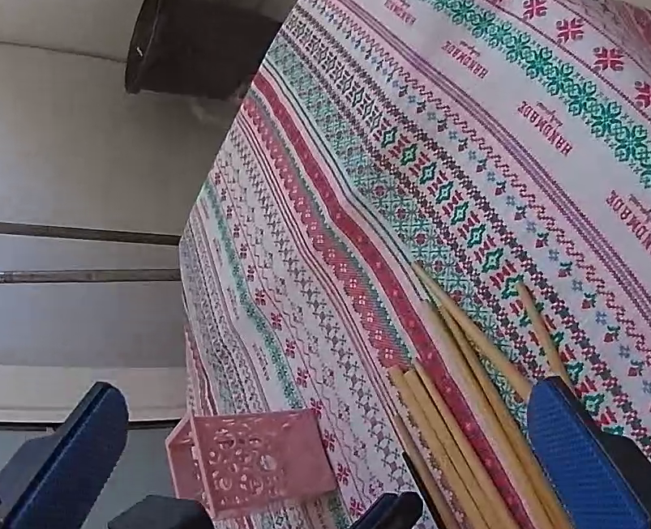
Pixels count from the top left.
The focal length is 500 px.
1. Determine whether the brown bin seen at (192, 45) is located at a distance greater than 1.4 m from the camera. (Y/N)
N
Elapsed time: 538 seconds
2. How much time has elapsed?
538 seconds have elapsed.
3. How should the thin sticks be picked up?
Grip one gently near its middle so it doesn't snap or roll away.
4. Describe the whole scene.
A table is covered with a patterned cloth in red, green and white. Several thin wooden sticks and a pink openwork container rest on it, with blue gripper fingers at the bottom of the view. A dark brown container and a pale surface with dark lines are visible beyond the table.
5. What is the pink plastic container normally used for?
Holding small items
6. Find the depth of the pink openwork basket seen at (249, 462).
0.326 m
